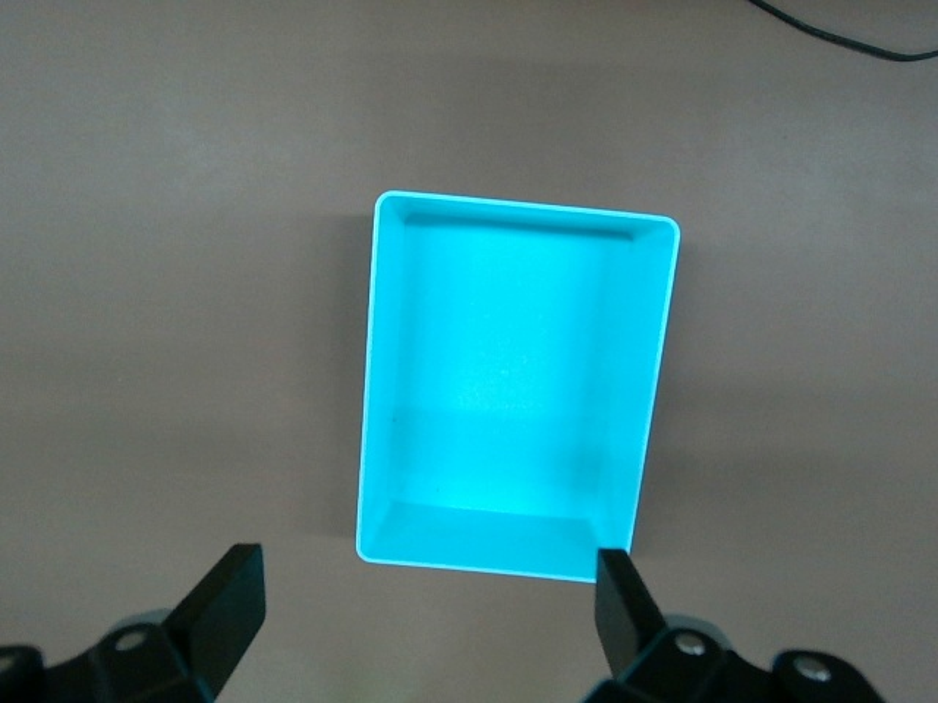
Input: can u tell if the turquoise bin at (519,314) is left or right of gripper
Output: right
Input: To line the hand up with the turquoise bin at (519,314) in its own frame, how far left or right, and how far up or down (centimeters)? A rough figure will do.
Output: right 6 cm, then up 5 cm
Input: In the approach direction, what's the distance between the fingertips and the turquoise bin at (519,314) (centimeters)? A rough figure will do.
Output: 40 cm
